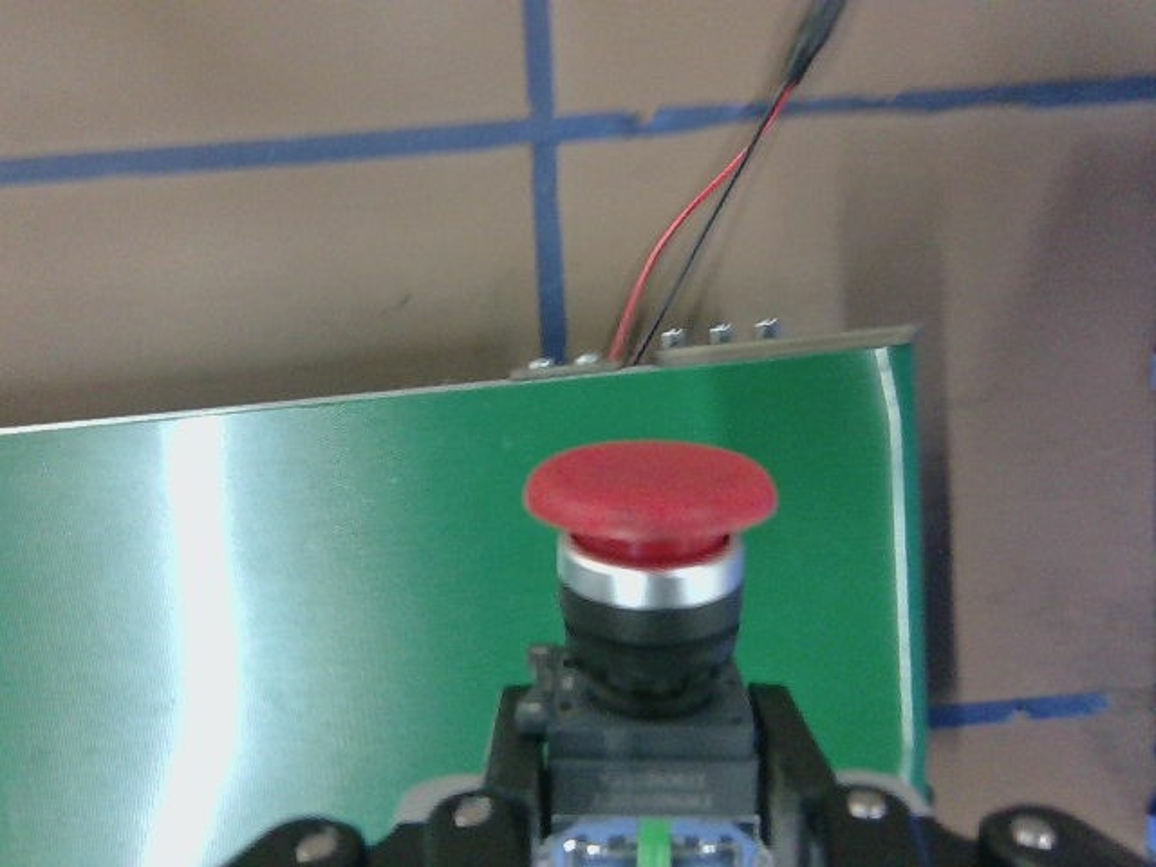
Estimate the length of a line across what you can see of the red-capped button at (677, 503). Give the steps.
Physical span: about 4.3 cm
Edges: (526, 503), (775, 503)
Apparent span = 775 - 526 = 249 px
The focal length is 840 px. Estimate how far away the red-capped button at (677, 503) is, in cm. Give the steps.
Distance = focal length * physical span / apparent span = 840 * 4.3 / 249 = 14.5 cm
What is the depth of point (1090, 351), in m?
0.32
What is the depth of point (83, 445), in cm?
25.0
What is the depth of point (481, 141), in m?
0.31
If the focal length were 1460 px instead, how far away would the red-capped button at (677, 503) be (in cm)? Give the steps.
Distance = focal length * physical span / apparent span = 1460 * 4.3 / 249 = 25.2 cm
